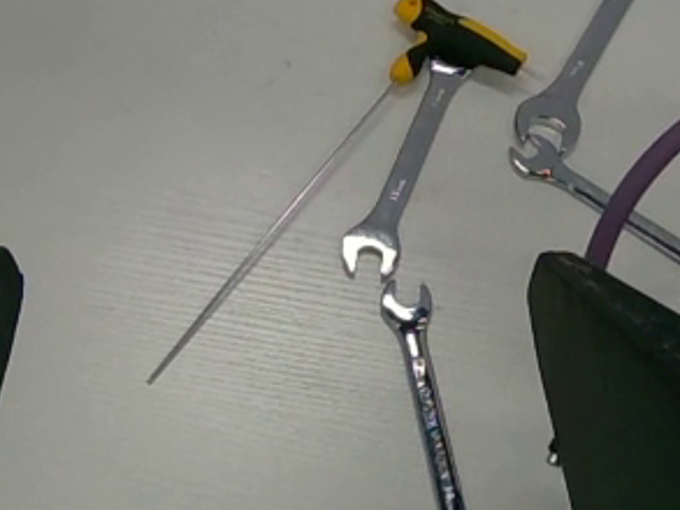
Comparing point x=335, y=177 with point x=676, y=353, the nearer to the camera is point x=676, y=353.
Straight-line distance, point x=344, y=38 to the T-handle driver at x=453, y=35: 6.1cm.
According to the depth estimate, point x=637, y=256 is 45.7cm from the camera.
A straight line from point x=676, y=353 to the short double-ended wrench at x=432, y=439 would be 32.6cm long.
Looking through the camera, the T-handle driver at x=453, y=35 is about 47.8cm away.
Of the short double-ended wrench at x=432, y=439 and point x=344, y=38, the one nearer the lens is the short double-ended wrench at x=432, y=439.
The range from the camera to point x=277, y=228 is 45.5cm.
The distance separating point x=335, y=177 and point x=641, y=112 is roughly 17.0cm.
